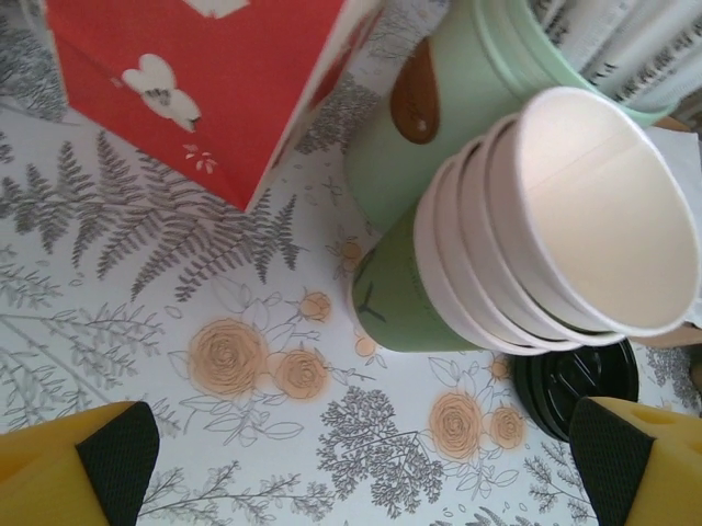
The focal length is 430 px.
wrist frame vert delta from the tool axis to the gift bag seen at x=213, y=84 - up 0.062 m
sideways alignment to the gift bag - left 0.059 m
